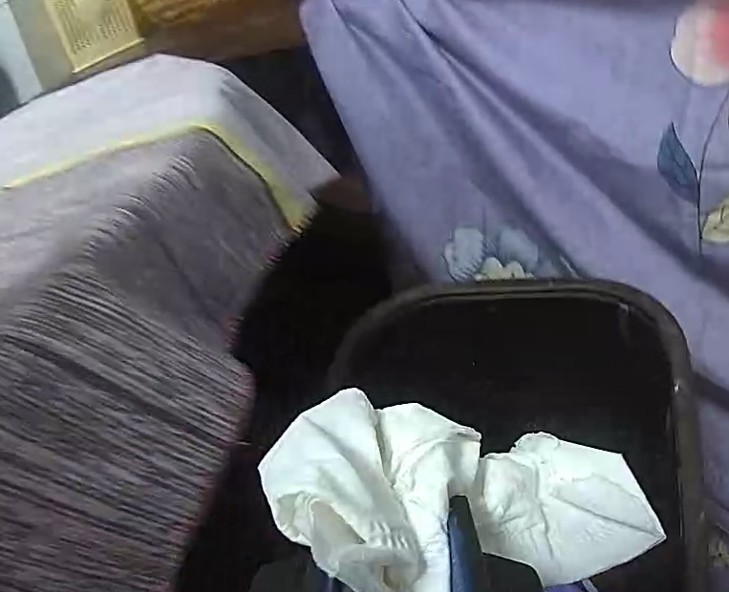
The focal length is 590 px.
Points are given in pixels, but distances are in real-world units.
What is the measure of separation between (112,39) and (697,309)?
36.94 inches

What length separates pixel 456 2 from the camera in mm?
464

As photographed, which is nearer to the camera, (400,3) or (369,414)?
(369,414)

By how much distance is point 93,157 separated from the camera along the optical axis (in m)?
0.305

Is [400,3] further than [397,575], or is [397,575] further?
[400,3]

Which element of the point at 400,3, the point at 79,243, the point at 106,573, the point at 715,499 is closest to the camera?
the point at 106,573

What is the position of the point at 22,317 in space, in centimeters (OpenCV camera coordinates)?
(-11.5, 0.4, 17.5)

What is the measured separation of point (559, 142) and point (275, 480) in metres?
0.396

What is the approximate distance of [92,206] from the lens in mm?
235

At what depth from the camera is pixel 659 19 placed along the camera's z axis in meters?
0.357

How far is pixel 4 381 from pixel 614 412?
36.1cm

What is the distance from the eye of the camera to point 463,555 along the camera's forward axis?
0.094 metres

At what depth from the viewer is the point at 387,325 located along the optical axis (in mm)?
387

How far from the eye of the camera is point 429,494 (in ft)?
0.378

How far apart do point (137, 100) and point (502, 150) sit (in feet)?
0.963

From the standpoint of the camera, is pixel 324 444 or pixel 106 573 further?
pixel 106 573

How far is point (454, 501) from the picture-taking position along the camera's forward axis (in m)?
0.113

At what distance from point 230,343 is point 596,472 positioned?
0.175m

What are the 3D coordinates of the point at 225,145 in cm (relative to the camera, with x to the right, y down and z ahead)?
(-7.1, -7.8, 29.0)

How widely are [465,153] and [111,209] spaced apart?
0.374 metres

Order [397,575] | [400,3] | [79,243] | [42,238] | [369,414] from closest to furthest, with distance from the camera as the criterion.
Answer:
[397,575] < [369,414] < [79,243] < [42,238] < [400,3]

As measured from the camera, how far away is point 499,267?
0.571 meters

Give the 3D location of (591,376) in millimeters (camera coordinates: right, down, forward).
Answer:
(155, 53, 377)
